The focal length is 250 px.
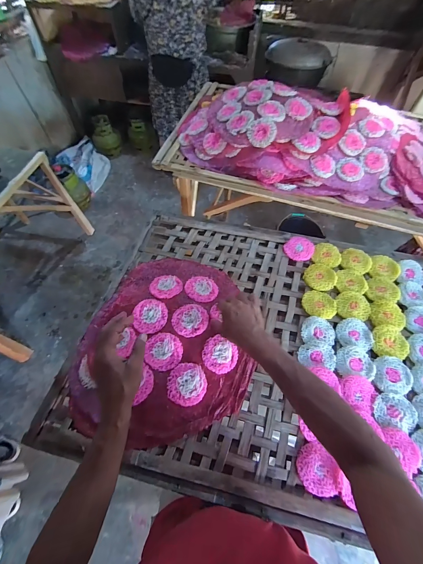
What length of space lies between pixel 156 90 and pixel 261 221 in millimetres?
1122

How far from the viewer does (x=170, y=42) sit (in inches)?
55.31

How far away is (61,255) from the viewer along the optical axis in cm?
178.9

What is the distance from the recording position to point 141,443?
18.79 inches

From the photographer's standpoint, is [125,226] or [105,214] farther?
[105,214]

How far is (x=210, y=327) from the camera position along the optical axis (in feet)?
1.827

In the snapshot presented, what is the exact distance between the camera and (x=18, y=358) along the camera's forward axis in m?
1.362

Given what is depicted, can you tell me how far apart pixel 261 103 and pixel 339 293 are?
59.3 cm

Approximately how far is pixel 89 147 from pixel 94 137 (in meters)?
0.098

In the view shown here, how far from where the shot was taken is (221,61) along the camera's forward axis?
1.692 m

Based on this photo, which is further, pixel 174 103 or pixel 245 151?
pixel 174 103

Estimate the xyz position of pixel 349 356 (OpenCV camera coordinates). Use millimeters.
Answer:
(300, 162, 548)

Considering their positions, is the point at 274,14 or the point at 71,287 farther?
the point at 274,14

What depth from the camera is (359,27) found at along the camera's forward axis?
1.782 metres

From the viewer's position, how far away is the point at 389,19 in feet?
5.584

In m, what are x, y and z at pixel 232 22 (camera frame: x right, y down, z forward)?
(0.151, -1.849, 1.803)

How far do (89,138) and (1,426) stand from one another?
2222 mm

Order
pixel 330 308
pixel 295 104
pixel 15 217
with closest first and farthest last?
pixel 330 308, pixel 295 104, pixel 15 217

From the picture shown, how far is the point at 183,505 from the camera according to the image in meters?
0.522

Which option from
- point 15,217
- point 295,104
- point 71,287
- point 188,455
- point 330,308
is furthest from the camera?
point 15,217

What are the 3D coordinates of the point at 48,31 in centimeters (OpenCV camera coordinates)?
(-113.8, -175.0, 176.7)

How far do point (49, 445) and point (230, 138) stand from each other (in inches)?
33.69

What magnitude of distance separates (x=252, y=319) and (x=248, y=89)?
749 millimetres
